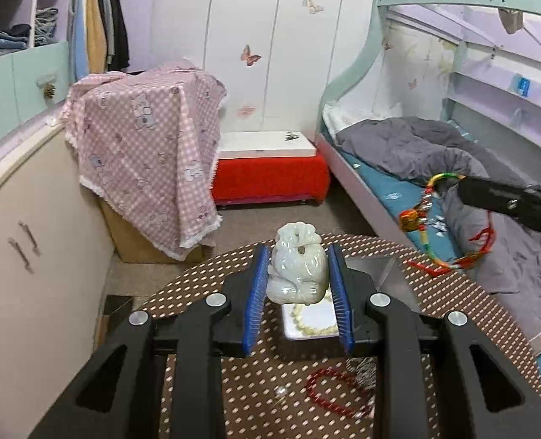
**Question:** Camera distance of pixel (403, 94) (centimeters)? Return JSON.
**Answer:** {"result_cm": 157.0}

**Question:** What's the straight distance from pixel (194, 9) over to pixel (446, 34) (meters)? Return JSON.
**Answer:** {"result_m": 1.807}

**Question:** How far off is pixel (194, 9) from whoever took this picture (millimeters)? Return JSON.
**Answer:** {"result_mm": 1058}

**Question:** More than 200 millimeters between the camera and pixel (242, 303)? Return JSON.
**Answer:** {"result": false}

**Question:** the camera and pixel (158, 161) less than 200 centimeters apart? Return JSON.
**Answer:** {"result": true}

